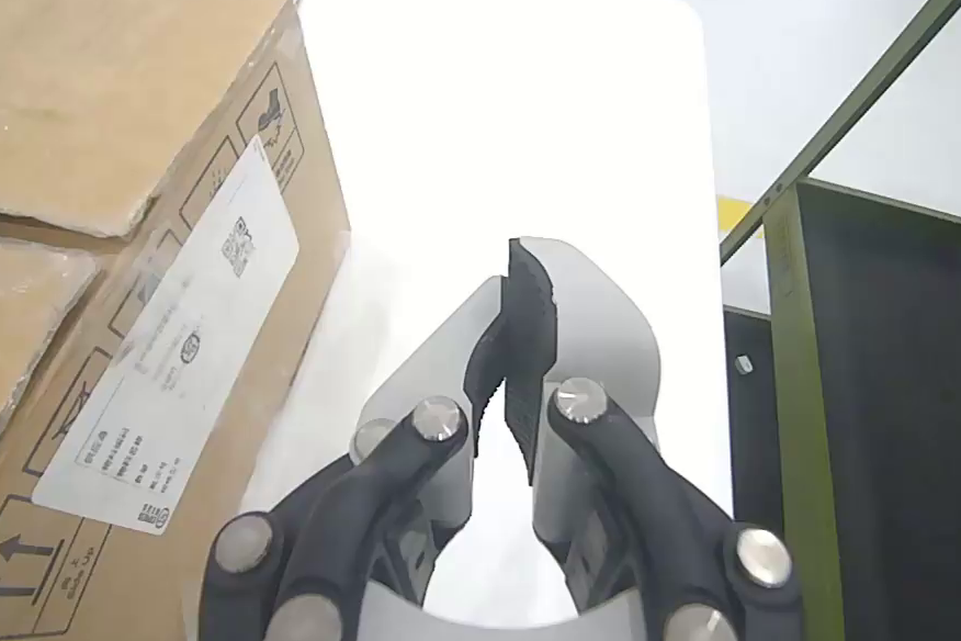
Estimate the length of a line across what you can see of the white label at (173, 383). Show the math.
Real span ≈ 13.0 cm
Edge pixels: (92, 518), (284, 202)
Span in the image = √((284 - 92)² + (518 - 202)²) = 370 px
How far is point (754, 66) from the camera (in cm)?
150.5
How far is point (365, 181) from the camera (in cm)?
35.8
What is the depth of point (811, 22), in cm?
164.8
